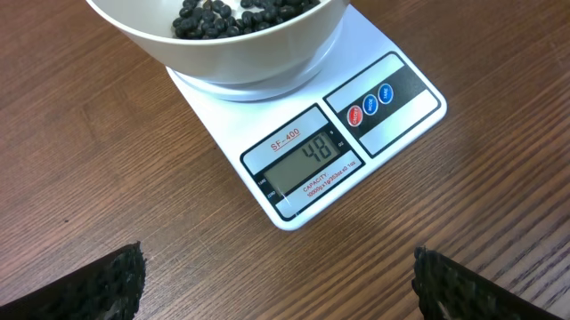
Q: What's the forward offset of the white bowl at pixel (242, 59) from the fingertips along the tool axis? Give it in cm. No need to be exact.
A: 8 cm.
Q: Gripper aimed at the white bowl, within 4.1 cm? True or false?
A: False.
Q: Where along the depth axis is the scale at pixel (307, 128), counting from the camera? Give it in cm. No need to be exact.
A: 20 cm.
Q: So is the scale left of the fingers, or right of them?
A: Right.
